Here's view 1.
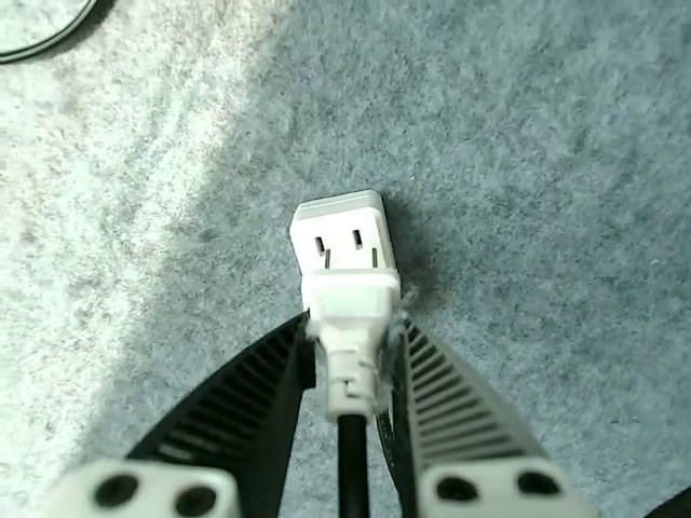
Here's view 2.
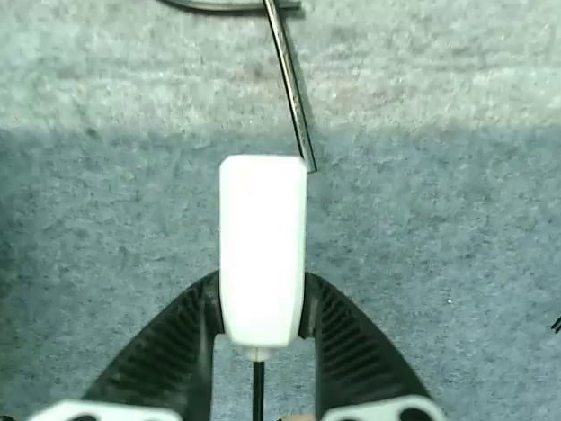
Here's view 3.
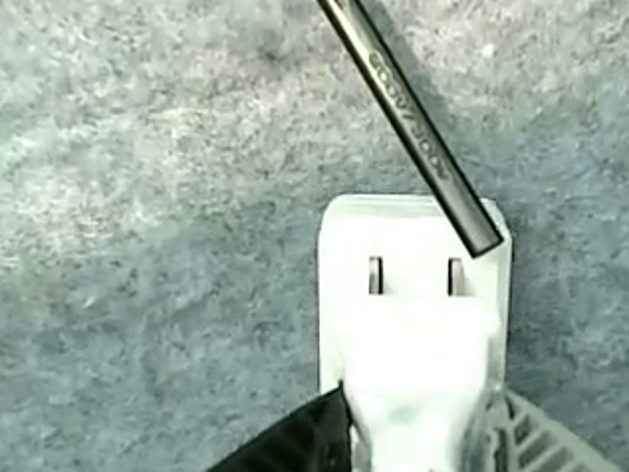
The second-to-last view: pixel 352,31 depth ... 7 in.
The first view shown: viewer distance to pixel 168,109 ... 6 in.
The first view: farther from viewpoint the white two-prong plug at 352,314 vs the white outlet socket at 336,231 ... The white outlet socket.
